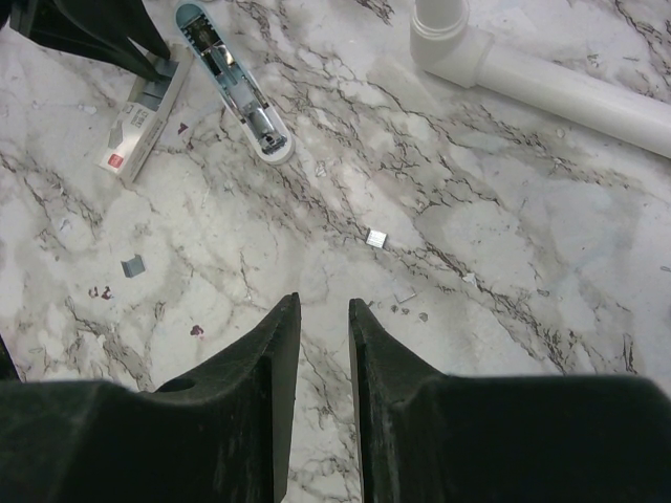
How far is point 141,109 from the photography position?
0.30 m

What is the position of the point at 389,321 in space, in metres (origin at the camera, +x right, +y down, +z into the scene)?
(0.032, 0.043, 0.263)

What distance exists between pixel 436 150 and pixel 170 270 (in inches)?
8.07

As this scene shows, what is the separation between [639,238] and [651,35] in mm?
131

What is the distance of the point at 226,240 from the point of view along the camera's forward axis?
29.2 cm

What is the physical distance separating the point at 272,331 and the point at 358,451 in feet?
0.59

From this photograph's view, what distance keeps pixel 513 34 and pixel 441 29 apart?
7.6 cm

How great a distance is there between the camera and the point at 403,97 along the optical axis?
0.28m

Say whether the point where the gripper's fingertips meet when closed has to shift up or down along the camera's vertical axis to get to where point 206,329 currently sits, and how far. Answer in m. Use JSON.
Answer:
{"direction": "down", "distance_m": 0.033}

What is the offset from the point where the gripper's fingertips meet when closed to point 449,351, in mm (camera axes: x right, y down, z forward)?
(74, 41, 104)

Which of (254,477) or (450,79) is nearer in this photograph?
(254,477)

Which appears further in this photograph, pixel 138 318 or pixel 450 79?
pixel 138 318

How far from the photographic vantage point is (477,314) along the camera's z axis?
0.25 metres

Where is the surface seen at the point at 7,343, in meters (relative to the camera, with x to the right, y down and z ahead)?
(-0.256, 0.069, 0.314)

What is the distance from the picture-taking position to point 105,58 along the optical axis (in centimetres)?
28.4

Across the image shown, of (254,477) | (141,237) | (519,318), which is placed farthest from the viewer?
(141,237)

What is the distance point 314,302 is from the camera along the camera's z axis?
0.898 feet

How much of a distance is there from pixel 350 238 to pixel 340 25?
6.25 inches

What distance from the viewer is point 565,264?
0.814ft

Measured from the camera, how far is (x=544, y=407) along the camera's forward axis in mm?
33

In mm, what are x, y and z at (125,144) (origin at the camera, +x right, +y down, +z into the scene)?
(-154, -80, 294)

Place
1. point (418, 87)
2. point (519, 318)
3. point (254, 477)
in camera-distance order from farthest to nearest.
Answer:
point (418, 87), point (519, 318), point (254, 477)

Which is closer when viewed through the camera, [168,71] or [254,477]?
[254,477]

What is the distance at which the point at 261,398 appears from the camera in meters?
0.09

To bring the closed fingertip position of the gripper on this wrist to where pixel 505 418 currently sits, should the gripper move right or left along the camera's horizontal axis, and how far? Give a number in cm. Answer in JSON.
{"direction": "right", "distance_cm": 1.9}

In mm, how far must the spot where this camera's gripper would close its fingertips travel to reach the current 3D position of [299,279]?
130

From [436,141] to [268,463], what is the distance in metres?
0.23
